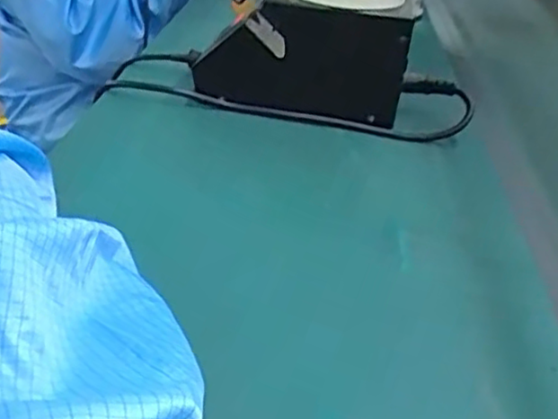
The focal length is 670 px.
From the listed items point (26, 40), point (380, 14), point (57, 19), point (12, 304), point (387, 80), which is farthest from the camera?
point (26, 40)

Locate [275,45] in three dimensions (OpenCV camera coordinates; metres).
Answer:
(-0.003, -0.144, 0.584)

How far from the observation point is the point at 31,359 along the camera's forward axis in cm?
23.9

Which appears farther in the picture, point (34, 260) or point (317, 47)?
point (317, 47)

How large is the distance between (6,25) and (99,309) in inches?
37.92

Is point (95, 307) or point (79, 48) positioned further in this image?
point (79, 48)

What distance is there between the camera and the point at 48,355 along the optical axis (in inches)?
9.71

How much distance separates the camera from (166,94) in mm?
619

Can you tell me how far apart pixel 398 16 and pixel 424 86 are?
0.08 m

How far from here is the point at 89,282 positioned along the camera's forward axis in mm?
305

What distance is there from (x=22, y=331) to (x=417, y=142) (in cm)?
41.7

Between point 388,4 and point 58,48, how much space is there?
1.901 feet

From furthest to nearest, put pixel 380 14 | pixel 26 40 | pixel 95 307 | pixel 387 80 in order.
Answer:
pixel 26 40, pixel 387 80, pixel 380 14, pixel 95 307

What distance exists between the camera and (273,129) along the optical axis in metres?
0.60

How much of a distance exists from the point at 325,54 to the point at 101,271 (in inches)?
15.46

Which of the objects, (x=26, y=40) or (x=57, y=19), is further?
(x=26, y=40)

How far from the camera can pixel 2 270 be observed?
9.58 inches

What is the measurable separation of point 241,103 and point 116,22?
50.8cm

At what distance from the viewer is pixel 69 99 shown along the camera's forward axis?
3.598 feet

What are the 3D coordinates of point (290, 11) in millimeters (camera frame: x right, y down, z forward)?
(11, -181, 607)

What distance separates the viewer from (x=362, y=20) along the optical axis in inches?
22.41

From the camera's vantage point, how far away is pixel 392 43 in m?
0.58

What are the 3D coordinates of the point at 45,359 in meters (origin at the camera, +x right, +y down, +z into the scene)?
(-0.086, 0.055, 0.244)
